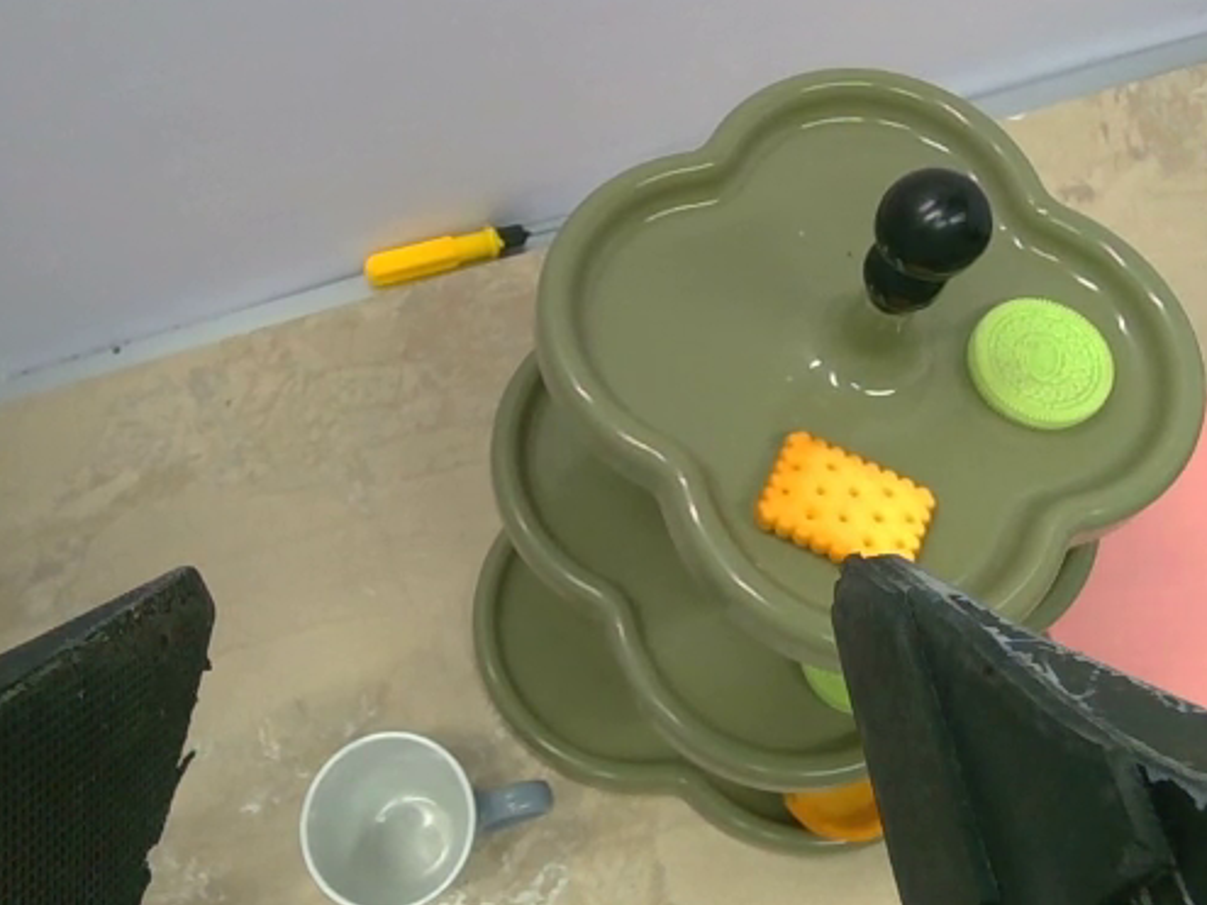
Operator: What's the depth to the orange biscuit at (847, 496), in inches? Format: JSON
Robot: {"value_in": 11.8}
Operator: Where in the image can you see a green round pastry? Format: JSON
Robot: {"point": [1042, 362]}
